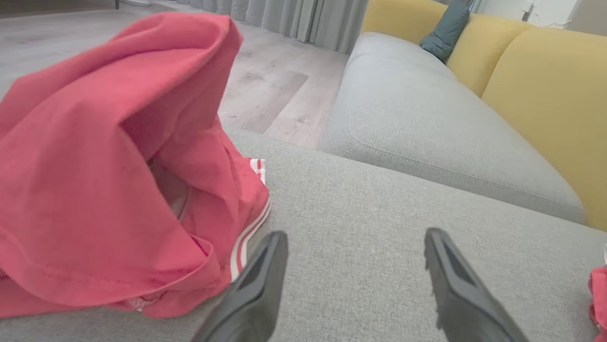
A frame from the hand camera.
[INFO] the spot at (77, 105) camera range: 0.17 meters.
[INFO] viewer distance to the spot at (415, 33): 2.61 meters.
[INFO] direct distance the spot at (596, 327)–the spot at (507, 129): 0.82 meters.
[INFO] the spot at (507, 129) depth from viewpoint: 0.95 meters.
